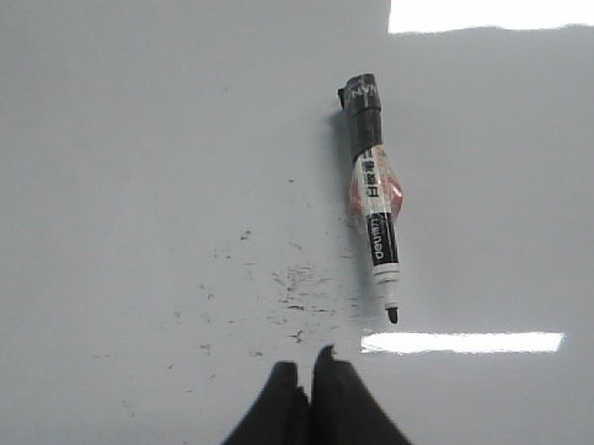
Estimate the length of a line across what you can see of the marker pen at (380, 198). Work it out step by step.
True size ≈ 2.9 cm
Endpoints: (349, 202), (402, 196)
Size in pixels = √((402 − 349)² + (202 − 196)²) = 53 px
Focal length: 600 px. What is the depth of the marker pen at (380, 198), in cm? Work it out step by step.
Depth = focal length × true size / size in pixels = 600 × 2.9 / 53 = 32.8 cm
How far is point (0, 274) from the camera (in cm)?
34.2
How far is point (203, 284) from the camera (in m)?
0.34
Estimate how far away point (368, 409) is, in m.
0.10
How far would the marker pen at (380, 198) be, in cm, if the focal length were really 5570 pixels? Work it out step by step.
Depth = focal length × true size / size in pixels = 5570 × 2.9 / 53 = 304.8 cm
